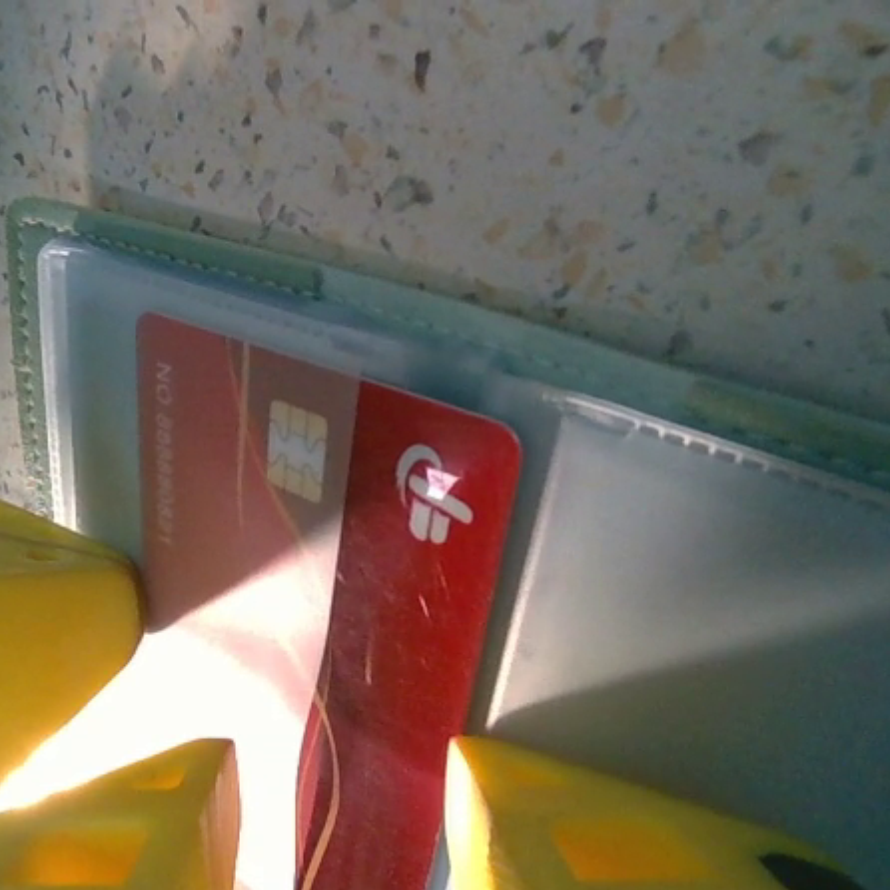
What's the range from the camera to the red chip card at column 328, row 521? Report lengths in centimetres.
9.5 cm
Gripper needs to face the red chip card at column 328, row 521. What's the shift across and up/down? Report lengths in centimetres.
left 0.2 cm and up 2.6 cm
